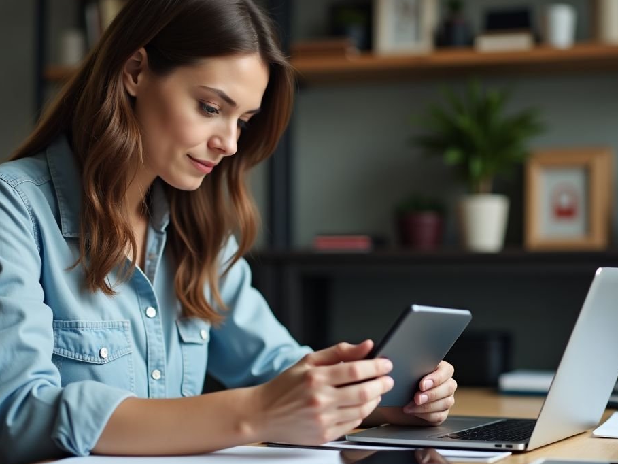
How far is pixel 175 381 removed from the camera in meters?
1.43

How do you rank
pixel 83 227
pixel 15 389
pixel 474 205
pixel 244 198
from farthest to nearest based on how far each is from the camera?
pixel 474 205, pixel 244 198, pixel 83 227, pixel 15 389

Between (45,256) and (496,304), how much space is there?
1.68 metres

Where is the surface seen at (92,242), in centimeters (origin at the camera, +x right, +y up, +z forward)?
(-29, -1, 123)

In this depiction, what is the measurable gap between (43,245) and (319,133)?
167cm

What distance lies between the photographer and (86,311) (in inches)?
48.7

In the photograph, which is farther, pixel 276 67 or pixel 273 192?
pixel 273 192

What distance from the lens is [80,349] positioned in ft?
4.04

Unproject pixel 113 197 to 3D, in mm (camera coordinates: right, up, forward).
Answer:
(-274, 48, 1284)

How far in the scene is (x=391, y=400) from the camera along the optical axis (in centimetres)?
115

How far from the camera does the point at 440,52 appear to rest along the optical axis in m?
2.43

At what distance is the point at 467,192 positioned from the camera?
2.61 metres

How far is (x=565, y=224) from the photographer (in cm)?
244

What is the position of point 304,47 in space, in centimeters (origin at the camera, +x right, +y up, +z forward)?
(-1, 52, 253)

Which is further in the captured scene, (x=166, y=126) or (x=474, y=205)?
(x=474, y=205)

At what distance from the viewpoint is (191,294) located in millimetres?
1425

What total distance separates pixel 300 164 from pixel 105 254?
5.28ft

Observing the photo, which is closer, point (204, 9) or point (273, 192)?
point (204, 9)

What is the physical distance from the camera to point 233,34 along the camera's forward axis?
4.16 feet

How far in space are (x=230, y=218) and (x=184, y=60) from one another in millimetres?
348

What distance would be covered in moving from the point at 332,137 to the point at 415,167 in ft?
0.91

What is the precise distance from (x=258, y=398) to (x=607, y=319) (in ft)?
1.42

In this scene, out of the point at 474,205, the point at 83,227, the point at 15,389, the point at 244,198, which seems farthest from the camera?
the point at 474,205
